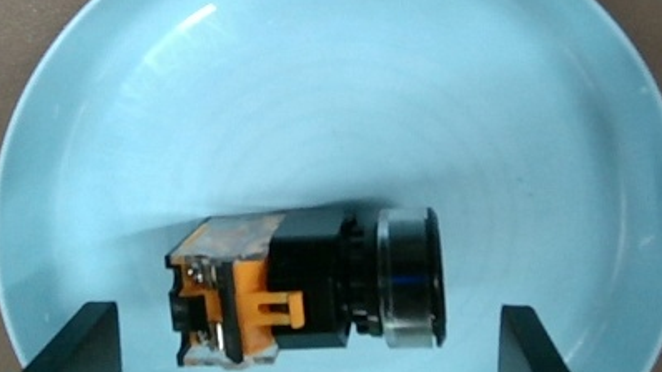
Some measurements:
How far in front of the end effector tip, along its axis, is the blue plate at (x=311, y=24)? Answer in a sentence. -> Along the gripper's pointing direction, the blue plate at (x=311, y=24) lies ahead of the fingertips by 1.6 cm.
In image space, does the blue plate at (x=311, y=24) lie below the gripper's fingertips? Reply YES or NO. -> NO.
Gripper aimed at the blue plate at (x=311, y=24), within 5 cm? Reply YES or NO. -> NO
